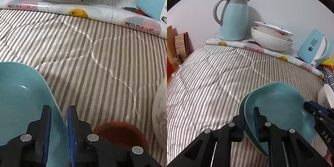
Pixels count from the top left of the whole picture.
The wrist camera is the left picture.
**Question:** The fruit-print mat at (80,11) — depth in centimeters? No need to be exact. Format: JSON
**Answer:** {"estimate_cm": 24}

**Question:** Which is closest to the camera between the point at (25,8) and the point at (63,91)? Format: JSON
**Answer:** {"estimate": "point at (63,91)"}

**Question:** Farther one, the point at (21,121) or the point at (144,17)? Format: JSON
**Answer:** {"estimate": "point at (144,17)"}

